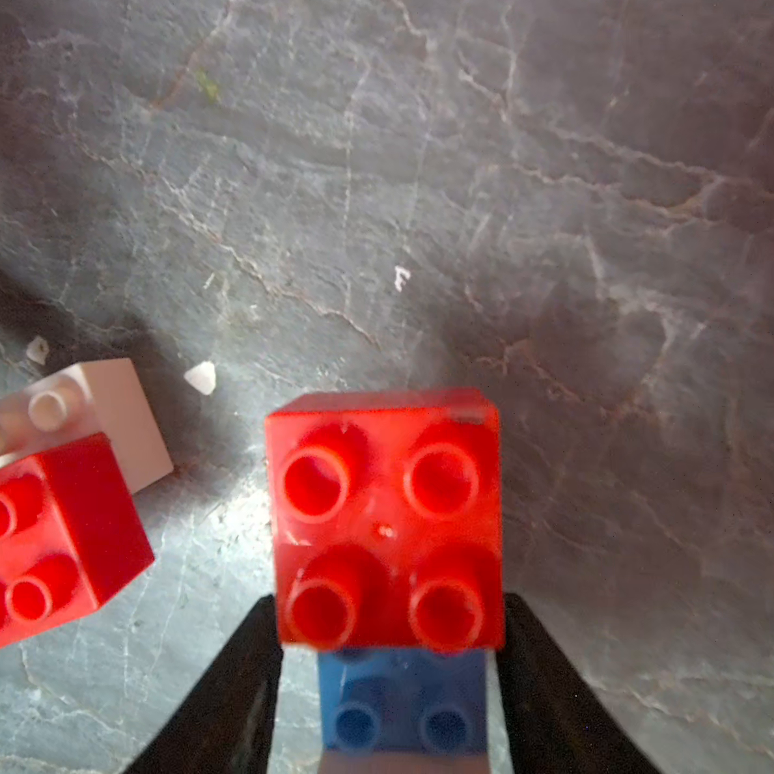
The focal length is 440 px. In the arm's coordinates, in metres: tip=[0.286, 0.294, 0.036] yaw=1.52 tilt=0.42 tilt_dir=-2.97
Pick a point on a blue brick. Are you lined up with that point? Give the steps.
Blue brick: pixel (400, 699)
Spot straight below the gripper: (385, 627)
Offset right in the picture ~ 0.004 m
Offset up in the picture ~ -0.002 m
Picture right, in the arm's axes = (cos(yaw), sin(yaw)) = (cos(1.52), sin(1.52)) = (0.051, 0.999)
Picture up, in the arm's axes = (-sin(yaw), cos(yaw)) = (-0.999, 0.051)
Move = offset right * picture right + offset up * picture up = 0.004 * (0.051, 0.999) + (-0.002) * (-0.999, 0.051) = (0.002, 0.004) m
New position = tip + move = (0.286, 0.294) + (0.002, 0.004) = (0.288, 0.298) m
Length of the move = sqrt(0.002**2 + 0.004**2) = 0.004 m
Lined up (within 0.02 m)? 0.004 < 0.02, so yes
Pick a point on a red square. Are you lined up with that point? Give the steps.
Red square: pixel (383, 466)
Spot straight below the gripper: (385, 627)
Offset right in the picture ~ 0.003 m
Offset up in the picture ~ 0.041 m
Picture right, in the arm's axes = (cos(yaw), sin(yaw)) = (cos(1.52), sin(1.52)) = (0.051, 0.999)
Picture up, in the arm's axes = (-sin(yaw), cos(yaw)) = (-0.999, 0.051)
Move = offset right * picture right + offset up * picture up = 0.003 * (0.051, 0.999) + 0.041 * (-0.999, 0.051) = (-0.041, 0.005) m
New position = tip + move = (0.286, 0.294) + (-0.041, 0.005) = (0.245, 0.299) m
Length of the move = sqrt((-0.041)**2 + 0.005**2) = 0.041 m
Lined up (within 0.02 m)? 0.041 >= 0.02, so no
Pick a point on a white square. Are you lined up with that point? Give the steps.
White square: pixel (83, 401)
Spot straight below the gripper: (385, 627)
Offset right in the picture ~ -0.071 m
Offset up in the picture ~ 0.044 m
Picture right, in the arm's axes = (cos(yaw), sin(yaw)) = (cos(1.52), sin(1.52)) = (0.051, 0.999)
Picture up, in the arm's axes = (-sin(yaw), cos(yaw)) = (-0.999, 0.051)
Move = offset right * picture right + offset up * picture up = -0.071 * (0.051, 0.999) + 0.044 * (-0.999, 0.051) = (-0.048, -0.069) m
New position = tip + move = (0.286, 0.294) + (-0.048, -0.069) = (0.238, 0.225) m
Length of the move = sqrt((-0.048)**2 + (-0.069)**2) = 0.084 m
Lined up (within 0.02 m)? 0.084 >= 0.02, so no
